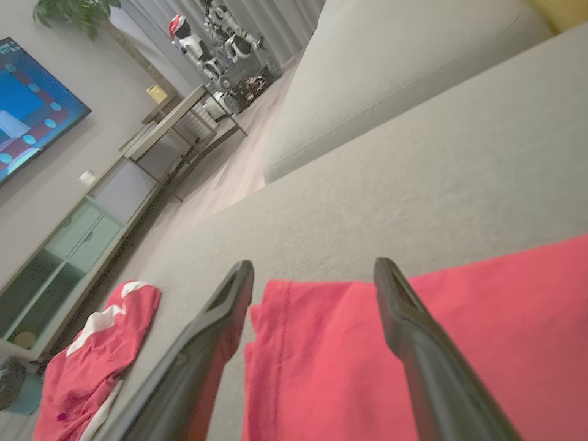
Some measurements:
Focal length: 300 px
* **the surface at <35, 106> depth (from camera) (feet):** 7.6
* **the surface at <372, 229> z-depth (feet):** 0.8
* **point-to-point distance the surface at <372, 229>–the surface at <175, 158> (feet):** 9.5
